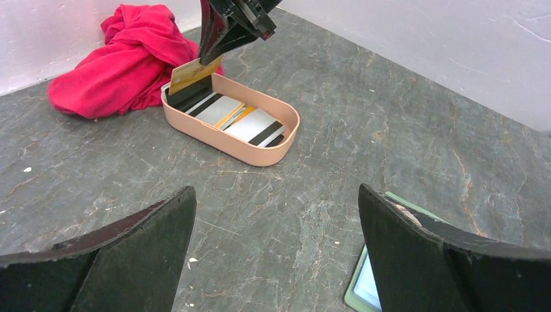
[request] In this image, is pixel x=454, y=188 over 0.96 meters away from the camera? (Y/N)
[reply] N
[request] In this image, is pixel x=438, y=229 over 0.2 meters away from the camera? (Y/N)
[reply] N
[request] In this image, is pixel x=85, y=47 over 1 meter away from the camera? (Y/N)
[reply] N
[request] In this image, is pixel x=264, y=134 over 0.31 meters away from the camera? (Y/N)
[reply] Y
